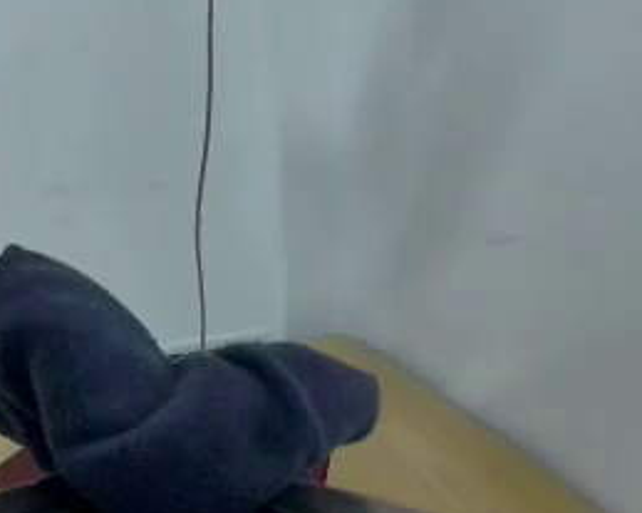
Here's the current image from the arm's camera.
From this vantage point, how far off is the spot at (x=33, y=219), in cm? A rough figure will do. 45cm.
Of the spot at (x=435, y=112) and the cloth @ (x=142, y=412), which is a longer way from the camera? The spot at (x=435, y=112).
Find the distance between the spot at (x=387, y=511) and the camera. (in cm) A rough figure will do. 8cm.
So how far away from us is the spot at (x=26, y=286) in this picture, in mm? 79mm.
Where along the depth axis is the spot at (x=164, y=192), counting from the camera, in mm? 559mm.
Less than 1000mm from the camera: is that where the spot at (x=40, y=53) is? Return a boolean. True
